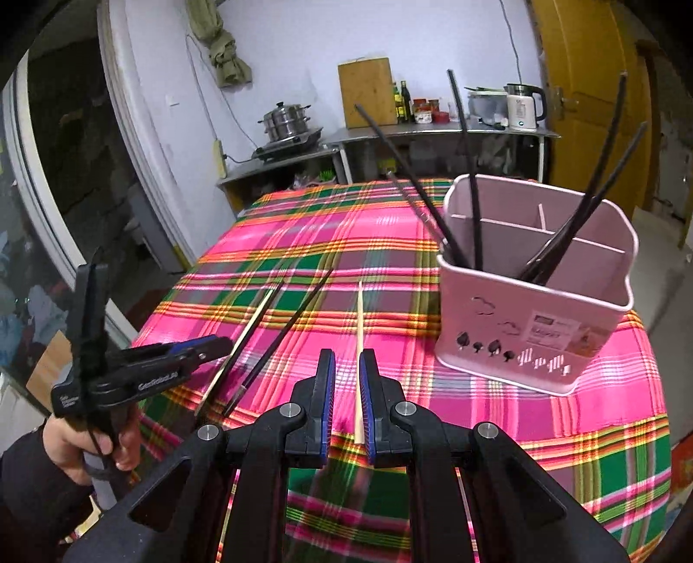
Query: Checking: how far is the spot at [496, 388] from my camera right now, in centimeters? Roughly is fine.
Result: roughly 19 centimeters
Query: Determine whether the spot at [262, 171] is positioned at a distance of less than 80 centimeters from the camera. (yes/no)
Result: no
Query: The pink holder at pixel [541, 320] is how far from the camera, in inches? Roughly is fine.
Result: roughly 5 inches
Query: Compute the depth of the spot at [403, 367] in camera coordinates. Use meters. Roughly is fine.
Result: roughly 0.23 meters
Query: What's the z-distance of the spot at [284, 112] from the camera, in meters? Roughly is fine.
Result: roughly 1.16 meters
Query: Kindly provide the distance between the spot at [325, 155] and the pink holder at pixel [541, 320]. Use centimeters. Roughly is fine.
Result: roughly 124 centimeters
